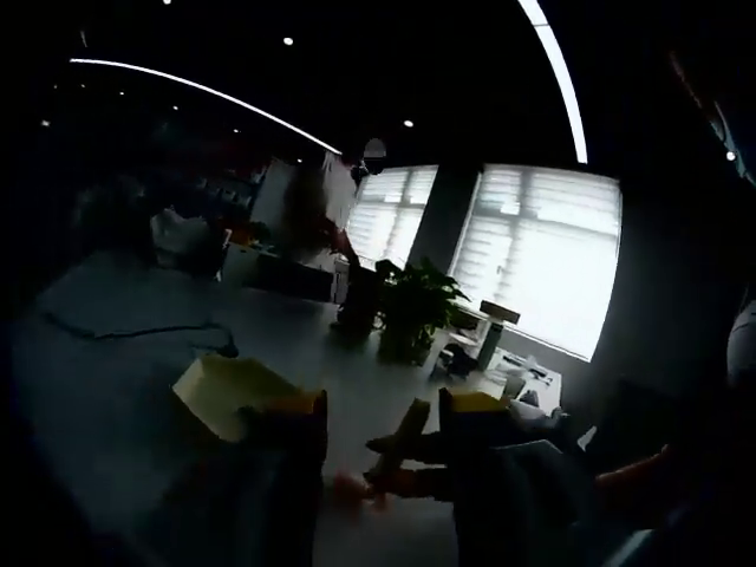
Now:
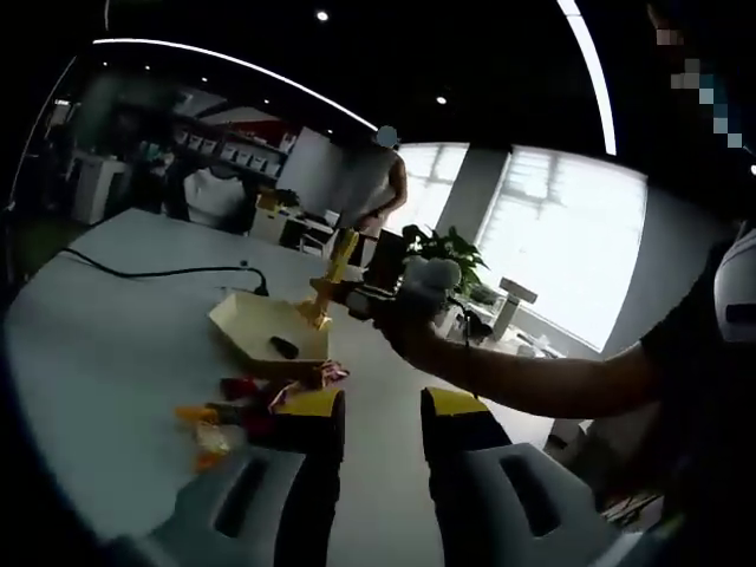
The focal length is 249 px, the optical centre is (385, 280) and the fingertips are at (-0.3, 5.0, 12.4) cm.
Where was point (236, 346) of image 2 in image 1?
[202, 423]
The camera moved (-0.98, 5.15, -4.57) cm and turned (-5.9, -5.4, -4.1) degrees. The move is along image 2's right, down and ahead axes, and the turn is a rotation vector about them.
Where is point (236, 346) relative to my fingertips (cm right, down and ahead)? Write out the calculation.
In image 1: (202, 423)
Lens distortion: too large to triangulate
Depth by eye ≈ 27.2 cm
Right of the camera ≈ -19.3 cm
Down from the camera ≈ 8.6 cm
Offset = (right, down, depth) - fingertips = (-19.3, 8.6, 27.2) - (-0.3, 5.0, 12.4) = (-19.0, 3.6, 14.8) cm
If I closed now, would that point be between the fingertips? no
